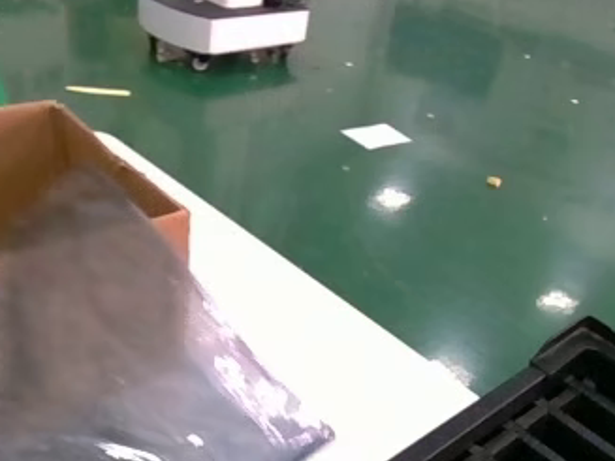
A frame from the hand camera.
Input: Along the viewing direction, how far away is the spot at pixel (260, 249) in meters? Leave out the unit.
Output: 0.87
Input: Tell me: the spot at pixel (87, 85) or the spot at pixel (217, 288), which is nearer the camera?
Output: spot at pixel (217, 288)
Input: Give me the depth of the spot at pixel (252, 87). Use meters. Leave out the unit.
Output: 3.36
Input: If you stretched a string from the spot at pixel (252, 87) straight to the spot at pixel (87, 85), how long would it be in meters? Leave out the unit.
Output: 0.69
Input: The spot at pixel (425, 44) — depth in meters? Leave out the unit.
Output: 4.31
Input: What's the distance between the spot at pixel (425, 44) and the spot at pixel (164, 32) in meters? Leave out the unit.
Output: 1.66
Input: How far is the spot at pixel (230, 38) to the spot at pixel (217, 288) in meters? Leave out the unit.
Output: 2.64
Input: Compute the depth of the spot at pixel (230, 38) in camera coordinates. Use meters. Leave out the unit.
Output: 3.27
